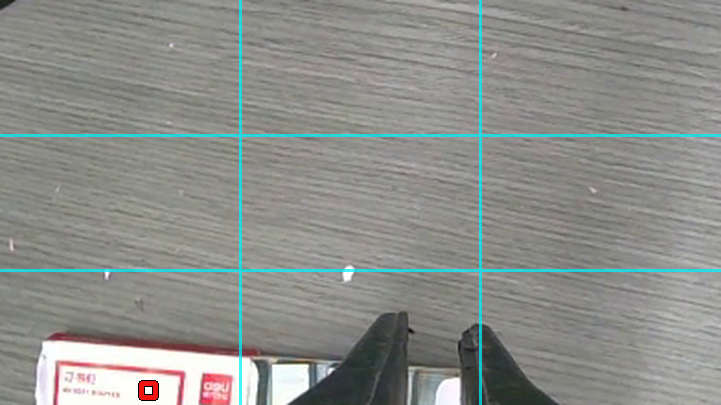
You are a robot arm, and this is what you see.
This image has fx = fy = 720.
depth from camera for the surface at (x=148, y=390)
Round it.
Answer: 22 centimetres
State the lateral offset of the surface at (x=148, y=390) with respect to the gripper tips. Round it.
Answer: 9 centimetres left
